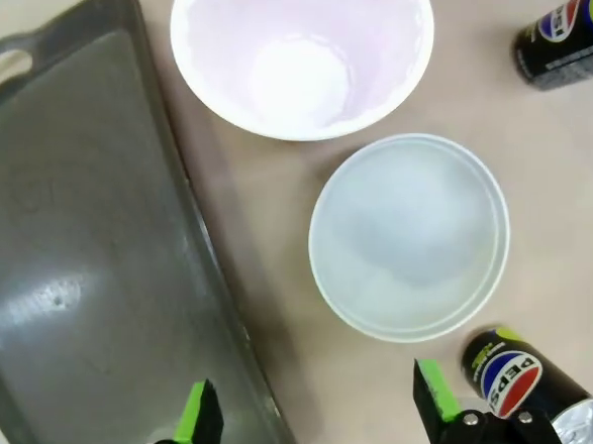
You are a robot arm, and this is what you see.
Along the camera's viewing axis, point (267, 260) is 9.0 in out.
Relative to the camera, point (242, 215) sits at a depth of 8.8 in.
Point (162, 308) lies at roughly 9.2 in from the camera.
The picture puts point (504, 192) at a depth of 8.5 in.
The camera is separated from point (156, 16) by 8.1 in.
